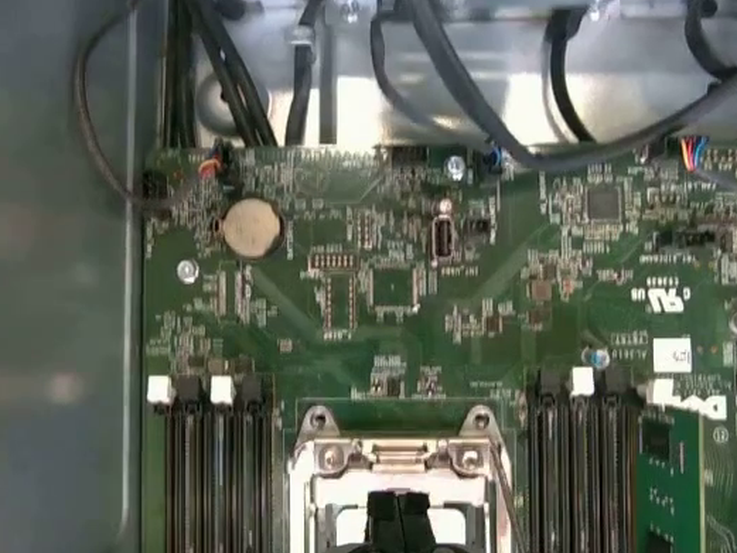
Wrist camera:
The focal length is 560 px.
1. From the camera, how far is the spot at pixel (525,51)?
21.6 cm.
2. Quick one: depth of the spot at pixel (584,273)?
19.4 cm.
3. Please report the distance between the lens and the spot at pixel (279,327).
19.6 cm.
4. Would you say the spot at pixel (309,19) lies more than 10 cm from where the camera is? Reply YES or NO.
YES.
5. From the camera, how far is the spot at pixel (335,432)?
19.1 cm.
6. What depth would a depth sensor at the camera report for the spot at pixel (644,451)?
17.7 cm.
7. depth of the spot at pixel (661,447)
16.9 cm.
